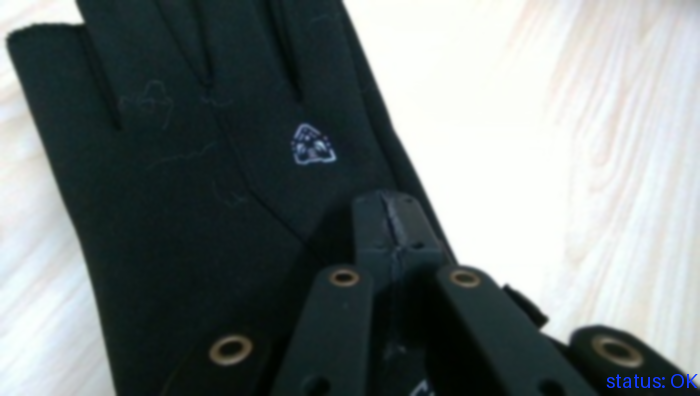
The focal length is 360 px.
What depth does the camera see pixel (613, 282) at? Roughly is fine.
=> About 14 centimeters
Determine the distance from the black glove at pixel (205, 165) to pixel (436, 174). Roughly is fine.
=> About 9 centimeters
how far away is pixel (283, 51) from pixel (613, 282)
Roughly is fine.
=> About 16 centimeters
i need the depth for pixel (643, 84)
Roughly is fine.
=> About 19 centimeters
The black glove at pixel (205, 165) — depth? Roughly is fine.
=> About 10 centimeters
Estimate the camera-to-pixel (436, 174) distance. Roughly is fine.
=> About 14 centimeters
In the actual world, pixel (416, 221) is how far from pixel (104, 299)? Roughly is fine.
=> About 8 centimeters
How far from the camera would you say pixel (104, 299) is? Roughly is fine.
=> About 9 centimeters
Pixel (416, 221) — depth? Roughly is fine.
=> About 9 centimeters
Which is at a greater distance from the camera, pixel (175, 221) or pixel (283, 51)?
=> Pixel (283, 51)
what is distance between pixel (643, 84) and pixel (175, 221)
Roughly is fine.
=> About 23 centimeters
